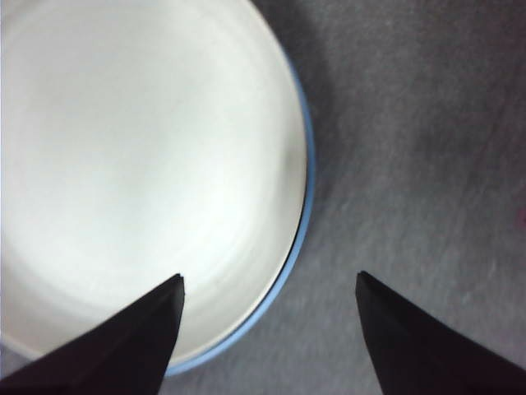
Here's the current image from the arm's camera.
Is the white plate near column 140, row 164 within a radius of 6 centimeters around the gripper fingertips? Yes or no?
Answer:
No
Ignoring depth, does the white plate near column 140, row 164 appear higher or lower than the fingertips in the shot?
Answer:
Higher
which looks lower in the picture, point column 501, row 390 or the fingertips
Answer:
Point column 501, row 390
